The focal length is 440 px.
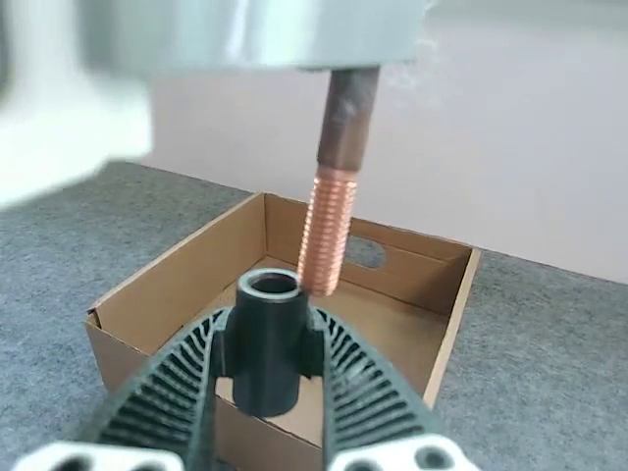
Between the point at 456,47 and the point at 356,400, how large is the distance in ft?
1.112

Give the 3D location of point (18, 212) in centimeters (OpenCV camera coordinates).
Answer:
(-30.8, -1.8, 47.9)

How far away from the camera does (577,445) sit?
0.844 ft

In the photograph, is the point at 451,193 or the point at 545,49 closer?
the point at 545,49

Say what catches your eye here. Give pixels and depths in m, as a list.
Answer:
- sleeve (267,358): 0.110 m
- bench (550,333): 0.334 m
- box (162,289): 0.287 m

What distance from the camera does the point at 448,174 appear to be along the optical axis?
40.4cm

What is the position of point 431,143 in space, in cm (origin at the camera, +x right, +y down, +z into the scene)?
(11.2, -7.6, 39.8)

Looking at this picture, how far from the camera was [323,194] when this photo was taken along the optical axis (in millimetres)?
100

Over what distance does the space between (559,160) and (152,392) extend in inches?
14.59

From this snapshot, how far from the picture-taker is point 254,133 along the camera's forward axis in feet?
1.555

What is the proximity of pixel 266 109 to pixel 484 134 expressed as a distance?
0.210 m

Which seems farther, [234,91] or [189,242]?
[234,91]

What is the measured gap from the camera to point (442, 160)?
40.1cm

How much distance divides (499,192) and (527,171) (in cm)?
2.9

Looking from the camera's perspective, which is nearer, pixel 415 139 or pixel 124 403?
pixel 124 403

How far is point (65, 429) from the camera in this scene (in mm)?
259

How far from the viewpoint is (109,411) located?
0.082m

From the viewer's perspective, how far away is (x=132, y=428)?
80mm
